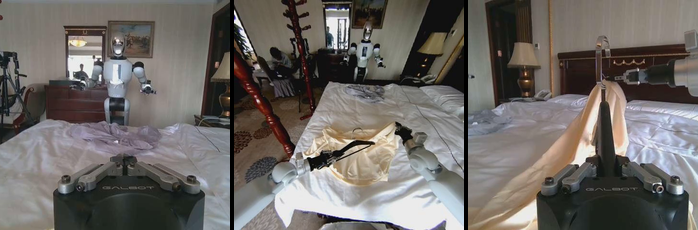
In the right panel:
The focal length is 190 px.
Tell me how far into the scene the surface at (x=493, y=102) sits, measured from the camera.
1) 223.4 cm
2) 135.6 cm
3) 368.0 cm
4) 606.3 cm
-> 3
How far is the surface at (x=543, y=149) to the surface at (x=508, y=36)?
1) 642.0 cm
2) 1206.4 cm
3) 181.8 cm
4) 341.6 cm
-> 4
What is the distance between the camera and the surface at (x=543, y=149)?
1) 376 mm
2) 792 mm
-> 2
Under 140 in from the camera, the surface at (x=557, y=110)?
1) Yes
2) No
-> 1
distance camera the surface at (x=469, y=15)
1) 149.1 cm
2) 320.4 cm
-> 2
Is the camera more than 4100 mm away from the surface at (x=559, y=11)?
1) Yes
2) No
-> 2
